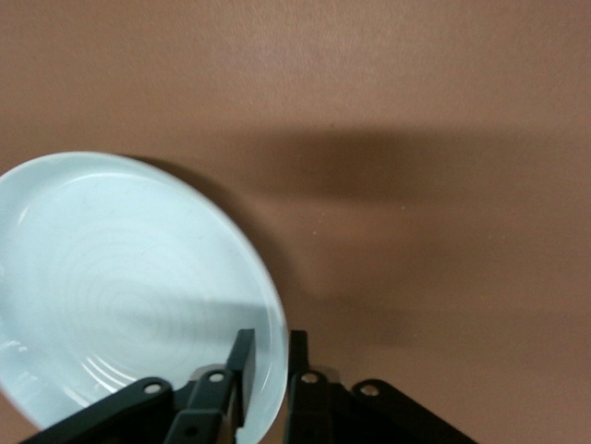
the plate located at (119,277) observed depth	18 centimetres.
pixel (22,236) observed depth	18 centimetres.
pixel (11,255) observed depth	18 centimetres.
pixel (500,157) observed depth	15 centimetres.
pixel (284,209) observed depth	17 centimetres.
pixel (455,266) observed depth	17 centimetres.
